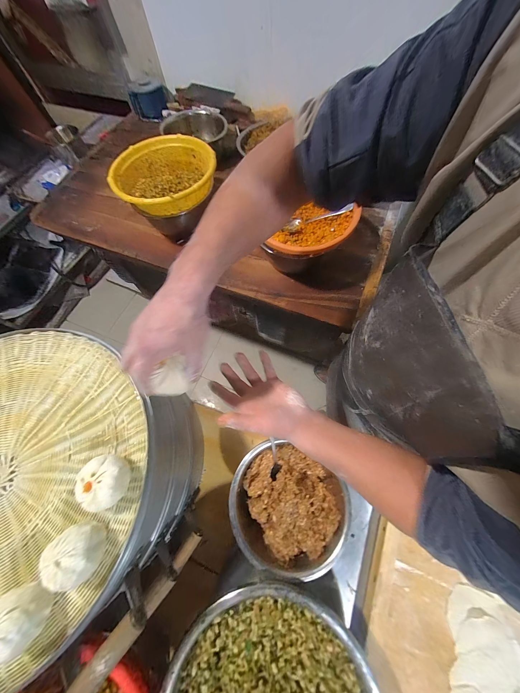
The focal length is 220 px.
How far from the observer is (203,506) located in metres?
0.600

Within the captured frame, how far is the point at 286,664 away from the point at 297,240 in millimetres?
949

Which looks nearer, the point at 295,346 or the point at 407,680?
the point at 407,680

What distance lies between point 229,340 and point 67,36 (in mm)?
1767

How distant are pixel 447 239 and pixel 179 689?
81.2 centimetres

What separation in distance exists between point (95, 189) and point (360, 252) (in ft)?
3.635

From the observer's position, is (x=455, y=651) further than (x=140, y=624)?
Yes

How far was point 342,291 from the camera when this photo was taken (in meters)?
0.679

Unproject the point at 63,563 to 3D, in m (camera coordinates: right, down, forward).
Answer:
(-0.255, 0.282, 0.290)

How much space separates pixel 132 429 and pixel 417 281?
18.86 inches

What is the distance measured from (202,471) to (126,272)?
5.218ft

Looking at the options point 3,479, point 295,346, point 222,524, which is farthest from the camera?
point 295,346

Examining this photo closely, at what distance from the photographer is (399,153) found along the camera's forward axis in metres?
0.226

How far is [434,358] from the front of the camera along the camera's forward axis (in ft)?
0.754

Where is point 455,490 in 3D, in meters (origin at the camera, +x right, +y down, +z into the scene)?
(0.237, 0.174, 0.270)

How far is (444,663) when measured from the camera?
40.9 centimetres

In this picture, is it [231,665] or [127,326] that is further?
[127,326]

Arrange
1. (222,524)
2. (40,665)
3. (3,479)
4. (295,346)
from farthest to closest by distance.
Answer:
(295,346) → (222,524) → (3,479) → (40,665)

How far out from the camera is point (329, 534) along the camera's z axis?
0.461 meters

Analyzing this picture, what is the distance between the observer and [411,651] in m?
0.420

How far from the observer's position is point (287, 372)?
148.3 cm

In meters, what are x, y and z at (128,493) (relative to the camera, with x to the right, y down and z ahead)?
(-0.215, 0.240, 0.364)

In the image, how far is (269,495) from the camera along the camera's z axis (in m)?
0.494
